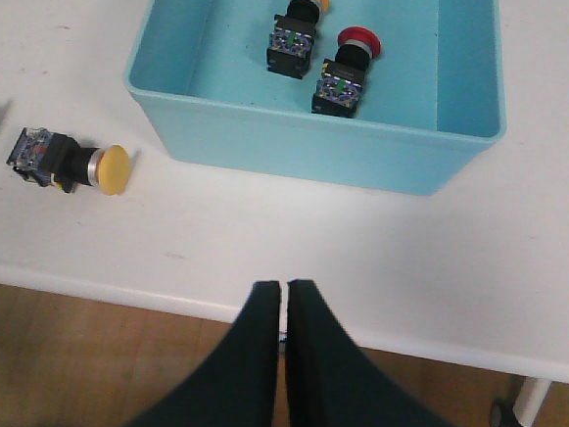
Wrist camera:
Q1. Which is farther away in this picture, the point at <381, 109> or the point at <0, 339>?
A1. point at <0, 339>

Q2. In this picture, how far from the camera is the point at <195, 182>, in inches? No need to be exact. Leave out the unit.
A2. 15

Q3. Looking at this photo, would you say the point at <514, 285> is nearer to the camera than the point at <92, 68>? Write 1 for yes and 0 for no.
A3. 1

Q4. Estimate the true distance between the point at <514, 285> and the point at <181, 44>. Answer in inches. No need to be exact. Leave out the unit.
A4. 13

Q5. i need the depth for the point at <562, 333>
Answer in inches. No need to be exact. Leave out the unit.
A5. 14

Q6. From where this photo was taken, how far away is the point at <181, 44>, in inches? No need to be exact. Leave out the unit.
A6. 15

Q7. In three-dimensional space, how far apart are the point at <562, 333> and the point at <0, 339>, in inches? No need to be exact. Leave out the unit.
A7. 42

